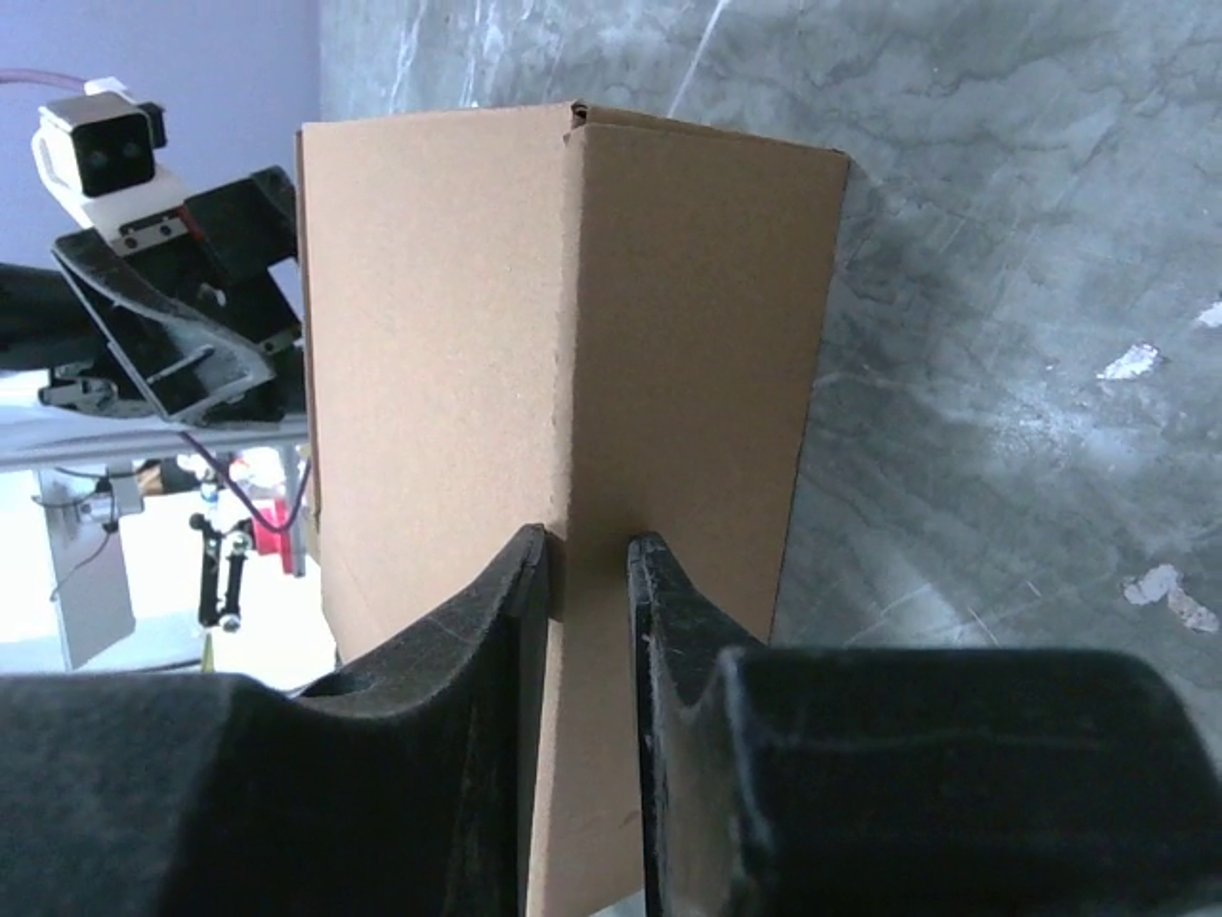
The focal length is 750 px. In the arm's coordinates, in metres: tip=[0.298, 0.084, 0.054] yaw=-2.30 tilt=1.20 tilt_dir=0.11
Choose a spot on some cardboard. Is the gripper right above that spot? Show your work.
Cardboard: pixel (566, 297)
Going straight down, the gripper lands at: (700, 523)
Gap right in the picture ≈ 0.006 m, ignoring height (the point only appears left of the landing spot because of the viewpoint)
Gap up in the picture ≈ 0.047 m
Picture right, in the arm's axes = (cos(yaw), sin(yaw)) = (cos(-2.30), sin(-2.30)) = (-0.666, -0.746)
Picture up, in the arm's axes = (-sin(yaw), cos(yaw)) = (0.746, -0.666)
Move = gap right × picture right + gap up × picture up = 0.006 × (-0.666, -0.746) + 0.047 × (0.746, -0.666) = (0.031, -0.036) m
Target = tip + move = (0.298, 0.084) + (0.031, -0.036) = (0.329, 0.048) m
Length of the move = √(0.031² + (-0.036)²) = 0.048 m
Lined up (within 0.02 m)? 0.048 ≥ 0.02, so no
